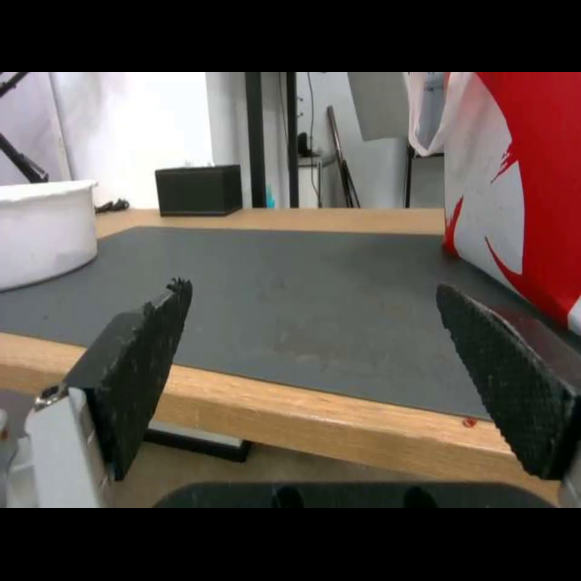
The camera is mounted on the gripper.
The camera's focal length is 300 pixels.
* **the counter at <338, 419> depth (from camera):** 8 in
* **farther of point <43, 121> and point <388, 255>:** Point <43, 121>
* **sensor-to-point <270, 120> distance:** 48 in
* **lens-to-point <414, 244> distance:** 20 in
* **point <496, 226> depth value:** 11 in
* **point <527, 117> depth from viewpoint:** 9 in
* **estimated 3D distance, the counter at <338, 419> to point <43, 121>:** 48 in
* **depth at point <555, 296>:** 10 in
